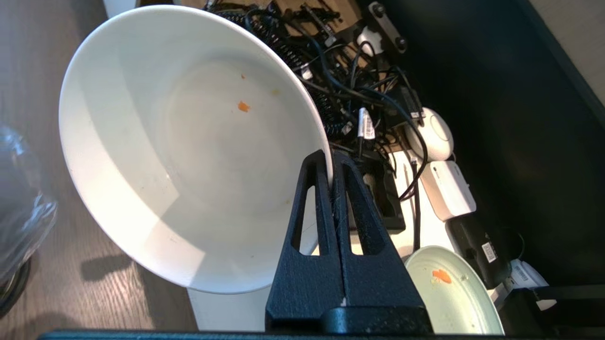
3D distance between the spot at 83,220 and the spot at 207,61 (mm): 569
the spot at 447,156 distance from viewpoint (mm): 492
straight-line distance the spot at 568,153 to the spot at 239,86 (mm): 501
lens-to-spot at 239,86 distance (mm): 157
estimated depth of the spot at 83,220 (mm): 562
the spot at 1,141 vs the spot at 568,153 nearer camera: spot at 1,141
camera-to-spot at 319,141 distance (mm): 136
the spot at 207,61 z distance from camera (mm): 149
